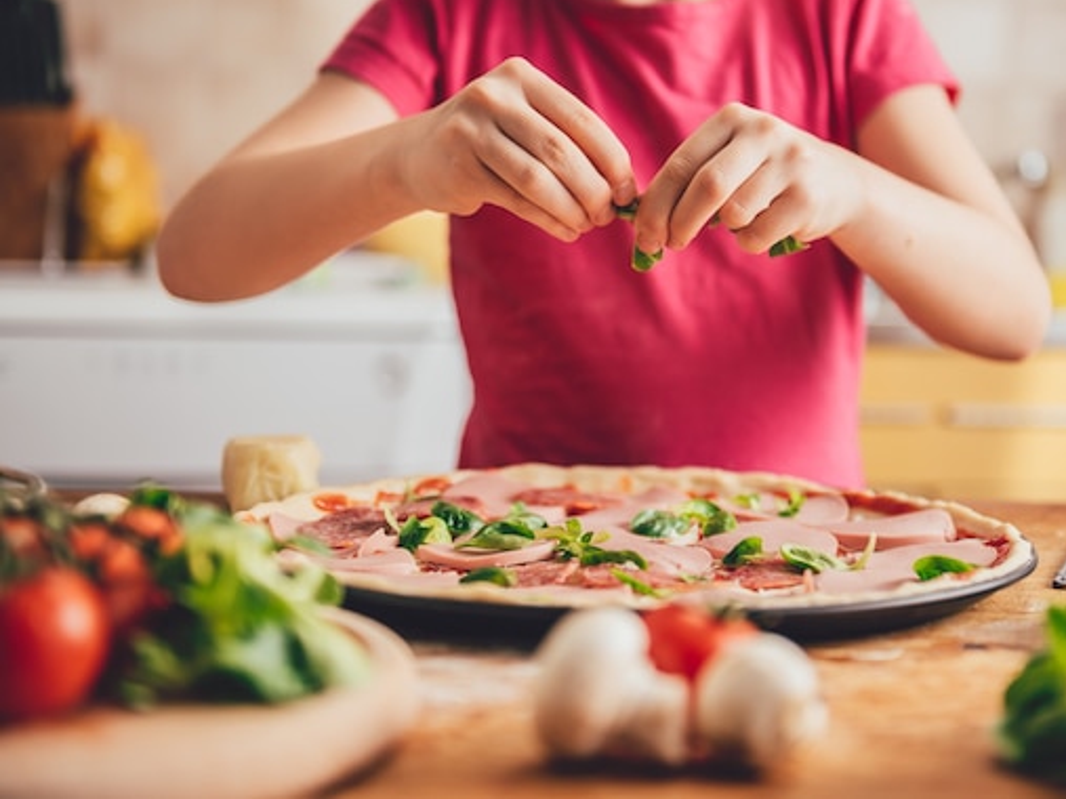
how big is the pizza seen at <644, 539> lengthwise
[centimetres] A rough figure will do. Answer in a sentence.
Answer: The estimated length of the pizza seen at <644, 539> is 33 centimetres.
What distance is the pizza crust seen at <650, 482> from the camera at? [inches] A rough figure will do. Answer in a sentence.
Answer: In camera coordinates, the pizza crust seen at <650, 482> has a depth of 45 inches.
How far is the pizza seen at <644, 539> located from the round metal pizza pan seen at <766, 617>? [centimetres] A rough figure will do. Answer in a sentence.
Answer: The real-world distance between the pizza seen at <644, 539> and the round metal pizza pan seen at <766, 617> is approximately 15 centimetres.
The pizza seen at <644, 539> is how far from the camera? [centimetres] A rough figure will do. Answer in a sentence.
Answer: The pizza seen at <644, 539> appears at a camera distance of 97 centimetres.
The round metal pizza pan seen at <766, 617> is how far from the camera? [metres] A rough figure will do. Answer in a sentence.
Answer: The round metal pizza pan seen at <766, 617> sits 0.83 metres from the camera.
